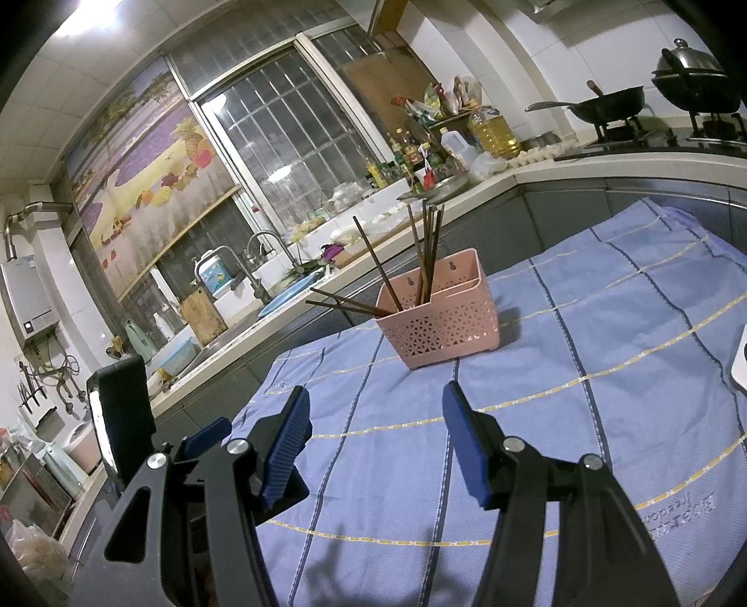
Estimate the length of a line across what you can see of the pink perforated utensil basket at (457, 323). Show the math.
True span: about 16.3 cm
Opposite edges: (382, 332), (491, 295)
Apparent span = sqrt((491 - 382)^2 + (332 - 295)^2) = 115 px
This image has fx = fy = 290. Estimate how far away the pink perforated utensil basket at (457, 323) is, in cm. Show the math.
Distance from the camera = focal length * true span / apparent span = 290 * 16.3 / 115 = 41.1 cm
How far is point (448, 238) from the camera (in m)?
0.867
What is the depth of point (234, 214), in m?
1.311
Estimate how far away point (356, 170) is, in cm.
147.8
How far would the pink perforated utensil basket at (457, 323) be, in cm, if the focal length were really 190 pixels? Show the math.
Distance from the camera = focal length * true span / apparent span = 190 * 16.3 / 115 = 26.9 cm
